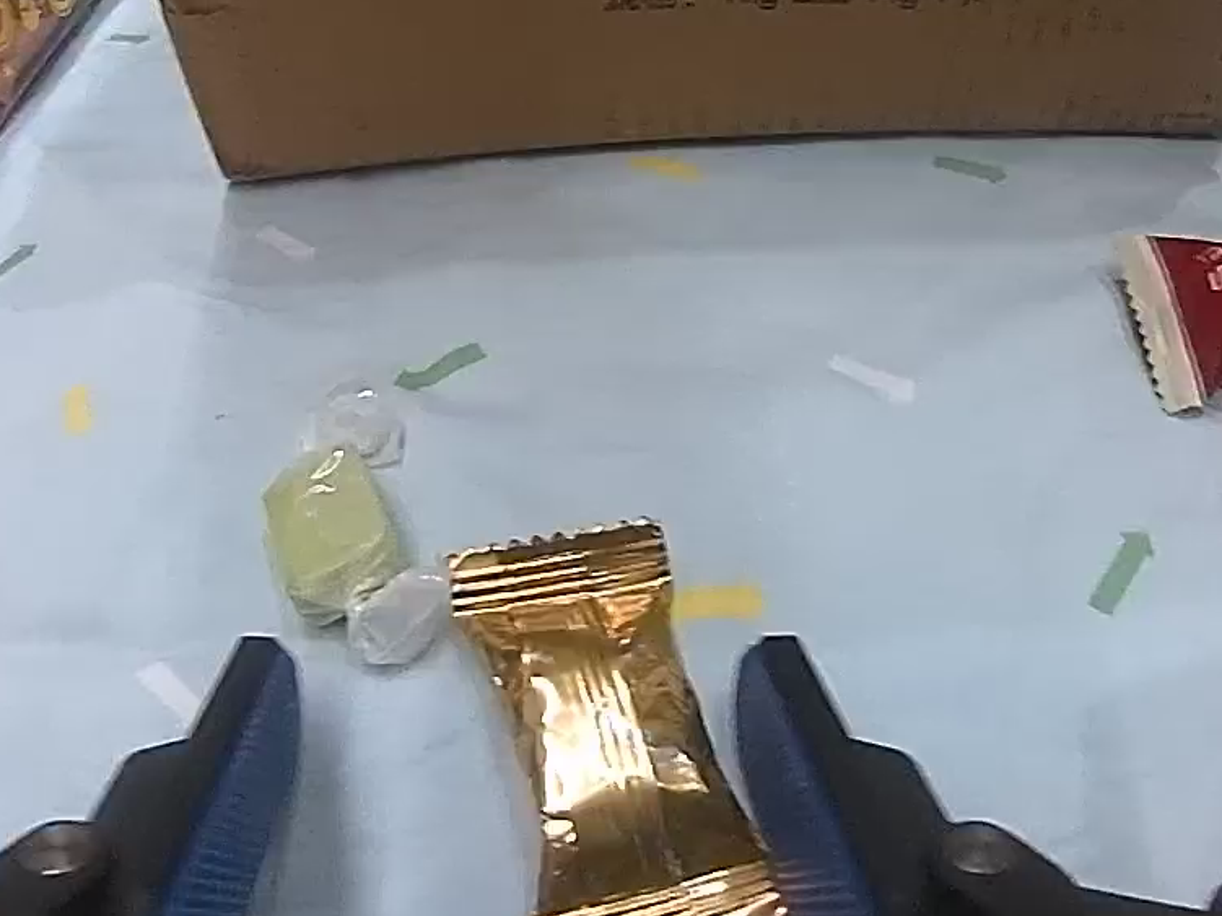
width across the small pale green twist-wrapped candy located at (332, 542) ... 0.7 inches
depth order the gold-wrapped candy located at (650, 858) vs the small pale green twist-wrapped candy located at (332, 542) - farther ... the small pale green twist-wrapped candy
